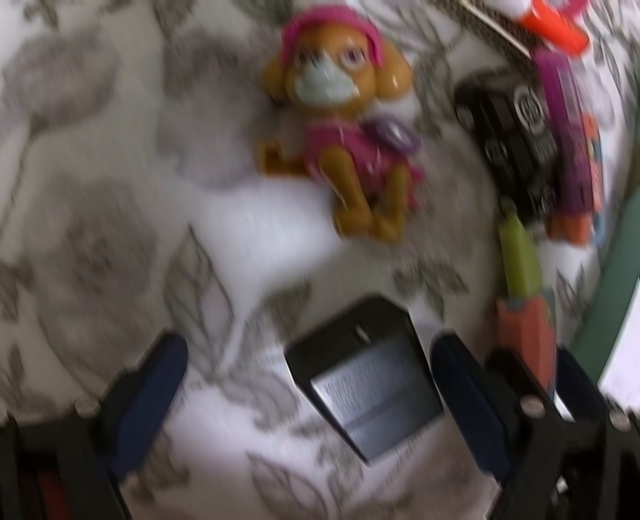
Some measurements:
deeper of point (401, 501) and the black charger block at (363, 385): Point (401, 501)
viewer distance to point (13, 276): 9.9 cm
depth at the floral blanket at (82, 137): 10.0 cm
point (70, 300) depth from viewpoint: 10.6 cm
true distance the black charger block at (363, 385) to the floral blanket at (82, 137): 13.2 cm
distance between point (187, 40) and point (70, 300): 10.8 cm
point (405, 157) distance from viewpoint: 10.6 cm
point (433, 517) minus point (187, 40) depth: 5.2 cm
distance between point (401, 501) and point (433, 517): 3.6 cm
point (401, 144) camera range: 10.1 cm
